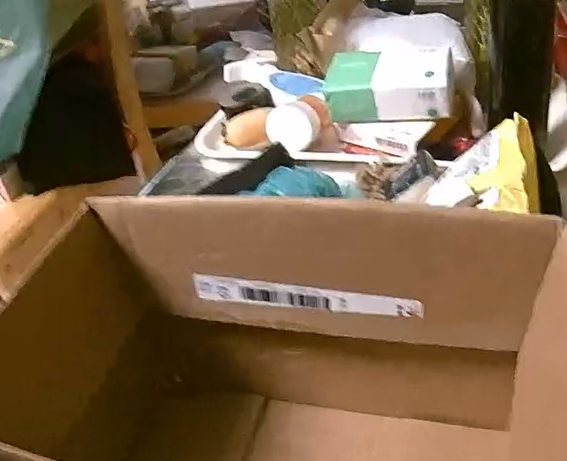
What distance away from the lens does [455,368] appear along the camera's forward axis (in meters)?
0.308

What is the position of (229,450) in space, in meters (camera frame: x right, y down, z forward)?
(-0.037, 0.141, 0.356)

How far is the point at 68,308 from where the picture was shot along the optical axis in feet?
1.005

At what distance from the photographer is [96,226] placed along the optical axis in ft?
1.083

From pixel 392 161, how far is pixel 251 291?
0.313 m

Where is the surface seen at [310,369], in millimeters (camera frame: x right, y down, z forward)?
(17, 86, 351)

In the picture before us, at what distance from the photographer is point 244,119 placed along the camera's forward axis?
66.4 centimetres

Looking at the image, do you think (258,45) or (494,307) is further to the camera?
(258,45)

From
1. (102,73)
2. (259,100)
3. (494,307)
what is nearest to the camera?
(494,307)

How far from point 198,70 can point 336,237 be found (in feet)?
3.195

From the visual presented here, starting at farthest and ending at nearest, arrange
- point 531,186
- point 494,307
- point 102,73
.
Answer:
point 102,73
point 531,186
point 494,307

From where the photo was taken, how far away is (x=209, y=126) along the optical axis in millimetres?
729

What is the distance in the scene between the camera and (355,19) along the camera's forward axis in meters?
0.751

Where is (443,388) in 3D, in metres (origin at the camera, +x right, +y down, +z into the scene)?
(0.094, 0.090, 0.321)

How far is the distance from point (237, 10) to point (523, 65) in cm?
89.7

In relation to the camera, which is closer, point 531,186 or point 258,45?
point 531,186

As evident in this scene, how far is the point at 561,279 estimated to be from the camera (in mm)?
219

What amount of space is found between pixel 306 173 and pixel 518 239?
0.217m

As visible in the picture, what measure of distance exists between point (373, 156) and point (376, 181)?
4.5 cm

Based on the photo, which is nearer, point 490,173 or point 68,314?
point 68,314

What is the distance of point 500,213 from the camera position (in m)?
0.244

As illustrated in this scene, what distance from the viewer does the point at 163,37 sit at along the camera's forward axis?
4.149ft

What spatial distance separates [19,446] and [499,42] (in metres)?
0.506
